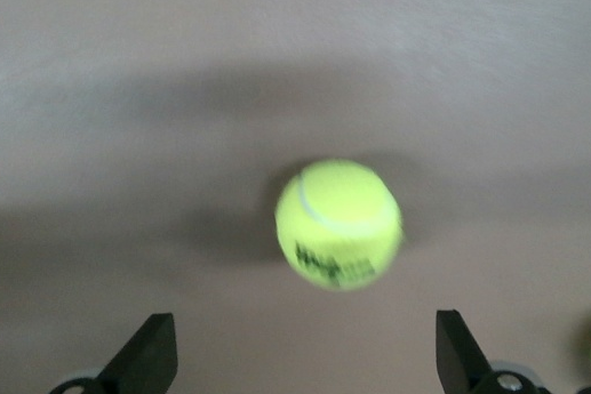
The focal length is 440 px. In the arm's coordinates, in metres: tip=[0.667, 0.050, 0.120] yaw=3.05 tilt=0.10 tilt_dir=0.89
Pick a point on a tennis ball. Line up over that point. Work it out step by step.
Tennis ball: pixel (338, 215)
Spot straight below the gripper: (319, 252)
Offset right in the image ~ 0.009 m
Offset up in the image ~ 0.018 m
Image right, in the arm's axes = (cos(yaw), sin(yaw)) = (cos(3.05), sin(3.05)) = (-0.996, 0.091)
Image up, in the arm's axes = (-sin(yaw), cos(yaw)) = (-0.091, -0.996)
Move = offset right * image right + offset up * image up = 0.009 * (-0.996, 0.091) + 0.018 * (-0.091, -0.996) = (-0.011, -0.017) m
Target = tip + move = (0.667, 0.050) + (-0.011, -0.017) = (0.656, 0.033) m
Length of the move = sqrt((-0.011)**2 + (-0.017)**2) = 0.02025 m
Lined up before the move (within 0.02 m)? 0.02025 >= 0.02, so no
